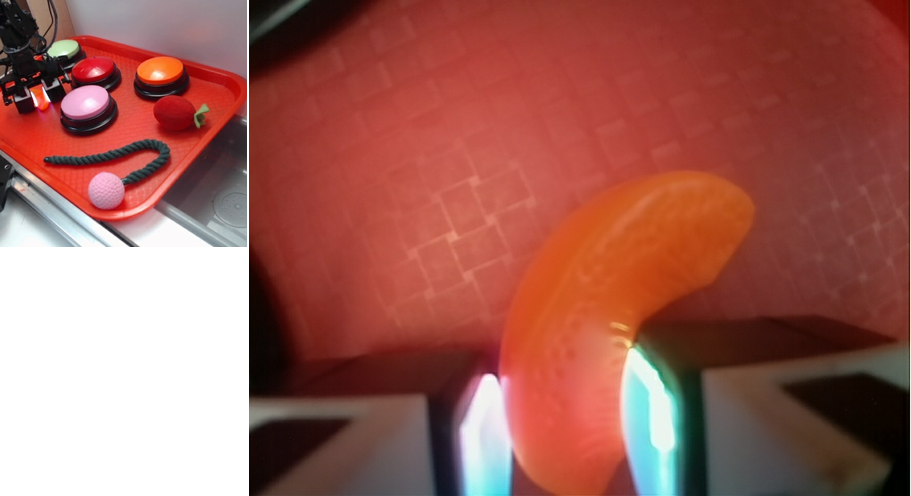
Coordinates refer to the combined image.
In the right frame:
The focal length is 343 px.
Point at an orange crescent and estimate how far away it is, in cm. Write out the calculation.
Location: (605, 330)
Opposite edges: (520, 464), (680, 172)
Span in pixels = √((680 - 520)² + (464 - 172)²) = 333 px
Physical span ≈ 6.2 cm
Depth = focal length × physical span / span in pixels = 343 × 6.2 / 333 = 6.4 cm
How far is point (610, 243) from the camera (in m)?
0.060
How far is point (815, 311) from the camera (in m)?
0.069
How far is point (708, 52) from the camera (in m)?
0.071
